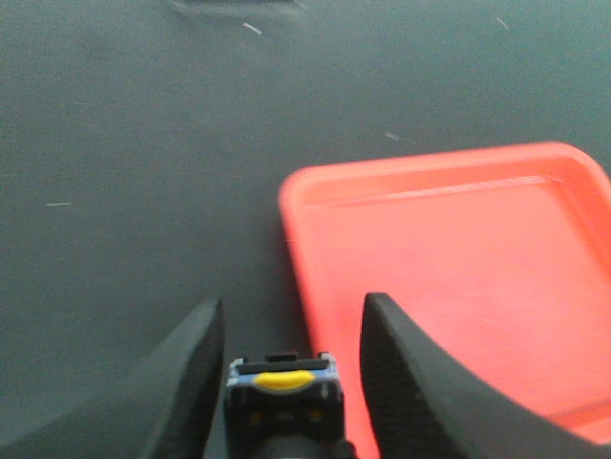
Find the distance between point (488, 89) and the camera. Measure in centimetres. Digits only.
56.8
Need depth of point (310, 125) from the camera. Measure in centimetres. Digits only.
49.3
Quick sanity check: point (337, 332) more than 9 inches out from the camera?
yes
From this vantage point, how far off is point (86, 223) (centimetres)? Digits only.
40.1
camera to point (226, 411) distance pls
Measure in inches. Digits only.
4.6
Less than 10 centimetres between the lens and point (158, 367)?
yes
